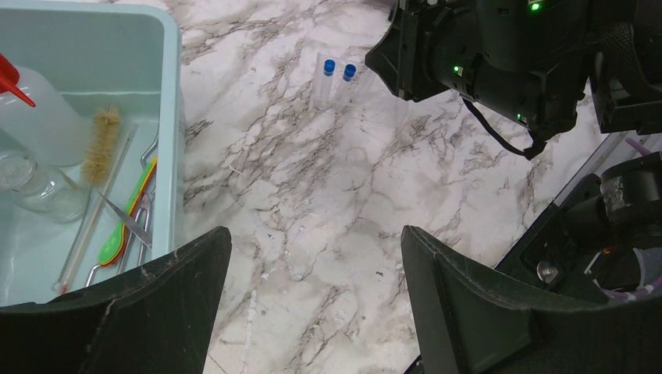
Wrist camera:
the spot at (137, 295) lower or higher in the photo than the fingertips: Lower.
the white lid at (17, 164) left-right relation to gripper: Left.
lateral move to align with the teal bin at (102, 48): Left 21.9 cm.
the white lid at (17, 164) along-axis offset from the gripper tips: 12.4 cm.
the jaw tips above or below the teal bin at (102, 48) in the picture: Below.
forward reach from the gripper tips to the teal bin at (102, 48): 24.0 cm.
